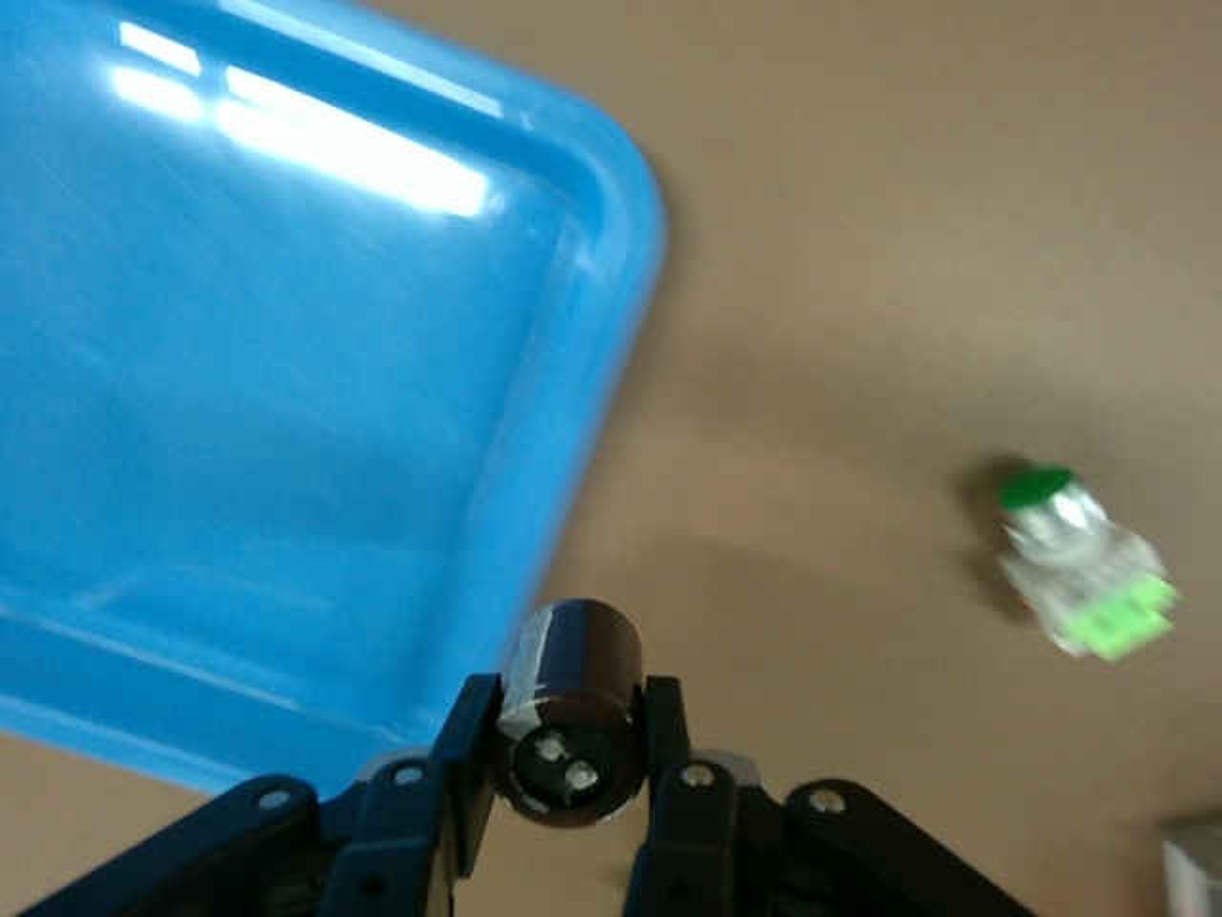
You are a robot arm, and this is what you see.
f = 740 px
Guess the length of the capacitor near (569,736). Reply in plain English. The longest measurement of the capacitor near (569,736) is around 0.049 metres.
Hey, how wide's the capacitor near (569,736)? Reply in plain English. Width-wise, the capacitor near (569,736) comes in at 0.027 metres.
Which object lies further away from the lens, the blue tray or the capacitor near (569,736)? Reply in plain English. Between the blue tray and the capacitor near (569,736), the one lying at greater depth is the blue tray.
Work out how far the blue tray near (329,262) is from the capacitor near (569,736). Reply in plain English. A string stretched from the blue tray near (329,262) to the capacitor near (569,736) would measure 0.179 metres.
